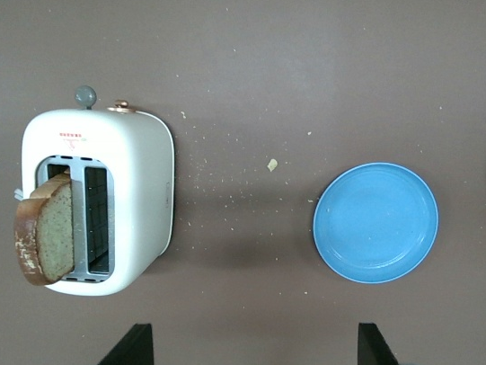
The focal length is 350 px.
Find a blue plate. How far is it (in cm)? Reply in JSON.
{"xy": [376, 212], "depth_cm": 56.3}
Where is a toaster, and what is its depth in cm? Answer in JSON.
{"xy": [115, 150], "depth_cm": 38.5}
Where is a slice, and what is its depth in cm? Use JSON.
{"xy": [43, 222], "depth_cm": 34.8}
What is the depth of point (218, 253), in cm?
58.1
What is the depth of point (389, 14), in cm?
50.6
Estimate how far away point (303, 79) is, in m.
0.524
